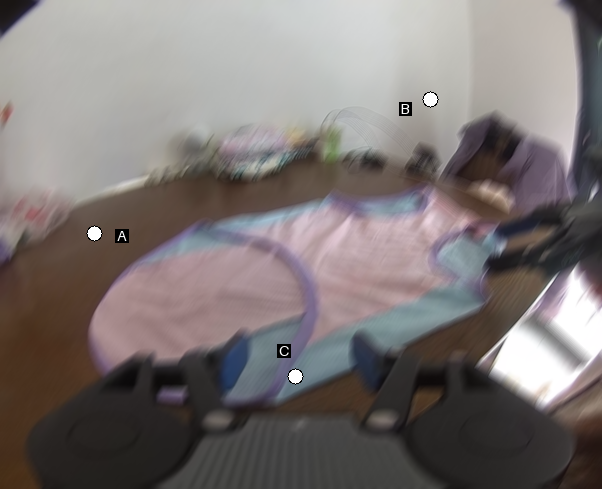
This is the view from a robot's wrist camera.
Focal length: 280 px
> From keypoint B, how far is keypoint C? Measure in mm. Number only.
1278
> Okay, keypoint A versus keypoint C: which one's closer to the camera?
keypoint C
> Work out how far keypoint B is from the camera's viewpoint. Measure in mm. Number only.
965
